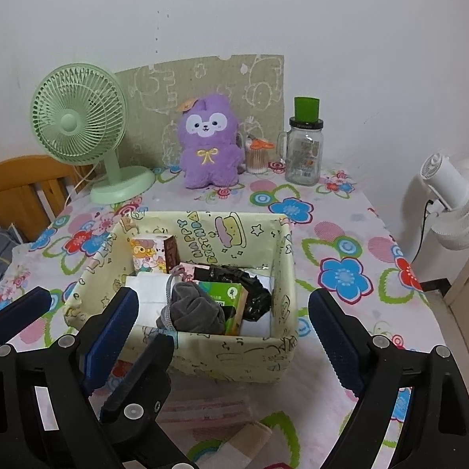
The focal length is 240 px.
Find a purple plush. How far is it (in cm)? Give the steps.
Pixel: (211, 144)
Edges: (179, 143), (239, 138)
Size in pixels = sqrt((239 - 179)**2 + (143 - 138)**2) = 60 px
True size ~ 13.5 cm
Depth = focal length * true size / size in pixels = 240 * 13.5 / 60 = 54.0 cm
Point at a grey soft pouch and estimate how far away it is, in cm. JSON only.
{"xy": [197, 309], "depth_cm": 19.6}
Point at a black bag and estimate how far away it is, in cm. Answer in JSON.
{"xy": [249, 291], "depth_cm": 25.6}
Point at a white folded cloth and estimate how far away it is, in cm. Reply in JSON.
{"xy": [150, 291], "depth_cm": 24.4}
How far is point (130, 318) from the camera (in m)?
0.100
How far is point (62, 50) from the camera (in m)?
0.433
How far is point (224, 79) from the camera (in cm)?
51.1
